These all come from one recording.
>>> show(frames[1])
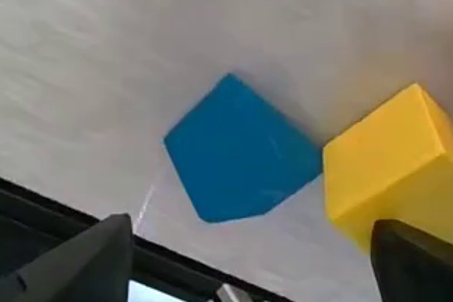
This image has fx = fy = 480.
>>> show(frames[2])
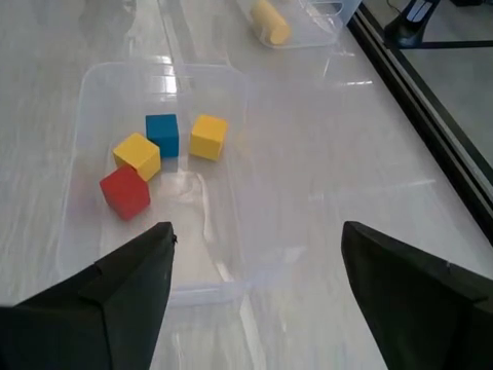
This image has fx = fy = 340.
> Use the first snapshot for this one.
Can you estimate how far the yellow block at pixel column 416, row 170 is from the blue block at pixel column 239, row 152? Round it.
4 cm
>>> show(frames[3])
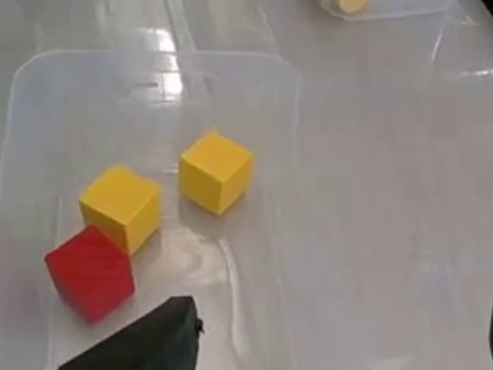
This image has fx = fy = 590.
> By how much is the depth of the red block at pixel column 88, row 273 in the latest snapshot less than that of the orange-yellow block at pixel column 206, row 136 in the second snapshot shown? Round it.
5 cm
